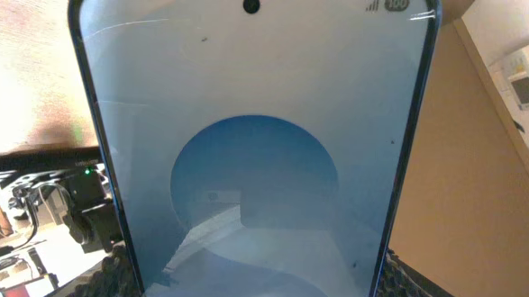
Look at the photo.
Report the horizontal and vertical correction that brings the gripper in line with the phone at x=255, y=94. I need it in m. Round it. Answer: Move the gripper 0.00m to the left and 0.06m up.
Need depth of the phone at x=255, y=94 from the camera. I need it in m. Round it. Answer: 0.07m, roughly.
